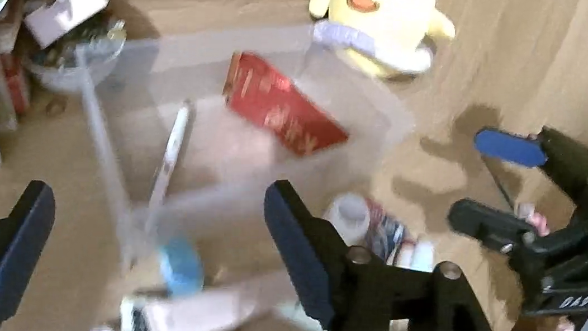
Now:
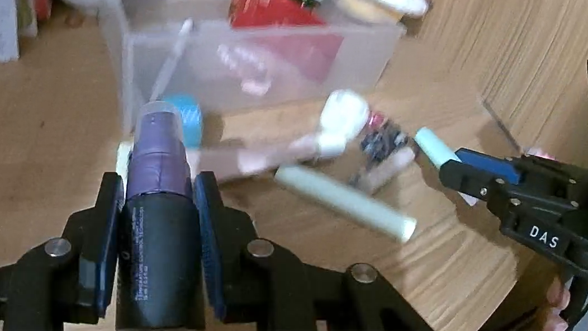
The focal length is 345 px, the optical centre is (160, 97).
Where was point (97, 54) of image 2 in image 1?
[85, 157]
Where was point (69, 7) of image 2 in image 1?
[49, 92]
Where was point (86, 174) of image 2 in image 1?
[91, 316]
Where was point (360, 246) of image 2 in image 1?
out of view
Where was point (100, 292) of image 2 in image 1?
on the gripper
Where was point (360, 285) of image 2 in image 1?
on the gripper
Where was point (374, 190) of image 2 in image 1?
hidden
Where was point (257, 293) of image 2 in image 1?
on the gripper
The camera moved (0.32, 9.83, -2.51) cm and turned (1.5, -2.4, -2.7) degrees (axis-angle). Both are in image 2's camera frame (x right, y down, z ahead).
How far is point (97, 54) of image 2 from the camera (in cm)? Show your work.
In image 1: (85, 157)
Lens distortion: small
Corrected for the turn = (85, 157) rotated by (-1.5, 2.4, 2.7) degrees = (97, 163)
Parallax in y = 163 - 54 = 109 px
Pixels from centre = 163 - 97 = 66 px
Depth = (focal length × move down - pixels from centre × move ahead) / parallax = (345 × 9.83 - 66 × (-2.51)) / 109 = (3391.35 - (-165.66)) / 109 = 3557.01 / 109 = 32.6 cm
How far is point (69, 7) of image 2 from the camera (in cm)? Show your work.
In image 1: (49, 92)
Lens distortion: small
Corrected for the turn = (49, 92) rotated by (-1.5, 2.4, 2.7) degrees = (65, 96)
Parallax in y = 96 - 7 = 89 px
Pixels from centre = 96 - 97 = -1 px
Depth = (focal length × move down - pixels from centre × move ahead) / parallax = (345 × 9.83 - (-1) × (-2.51)) / 89 = (3391.35 - 2.51) / 89 = 3388.84 / 89 = 38.1 cm
